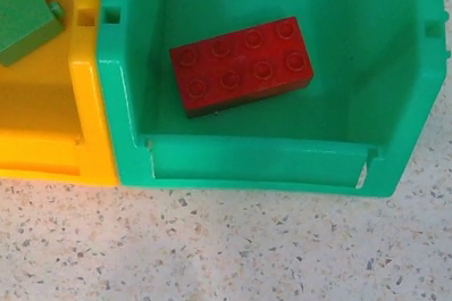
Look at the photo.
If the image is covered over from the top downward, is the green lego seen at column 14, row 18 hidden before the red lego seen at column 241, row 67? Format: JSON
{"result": "yes"}

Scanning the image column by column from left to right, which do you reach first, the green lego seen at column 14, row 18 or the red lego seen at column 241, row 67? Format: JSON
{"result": "the green lego"}

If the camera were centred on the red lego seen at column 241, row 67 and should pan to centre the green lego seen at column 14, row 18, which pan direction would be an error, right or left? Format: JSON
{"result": "right"}

